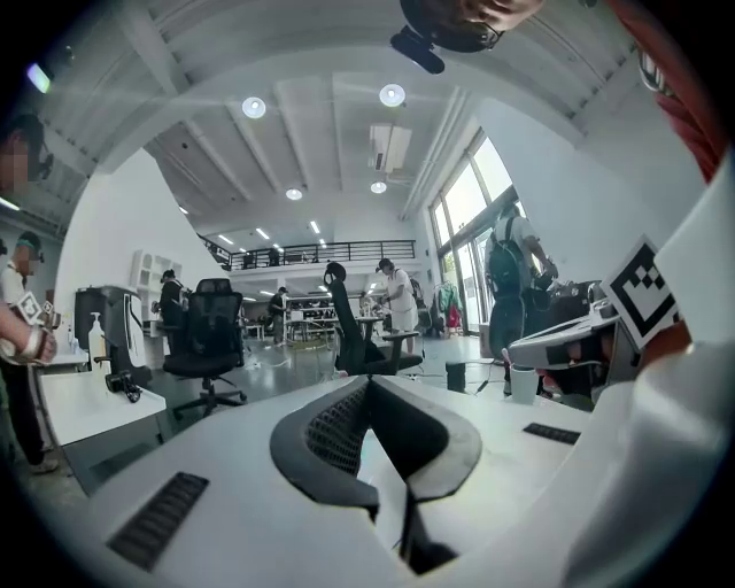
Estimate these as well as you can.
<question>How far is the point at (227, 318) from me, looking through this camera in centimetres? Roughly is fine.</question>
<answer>138 centimetres</answer>
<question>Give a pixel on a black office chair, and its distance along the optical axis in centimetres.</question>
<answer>(214, 335), 128 centimetres</answer>
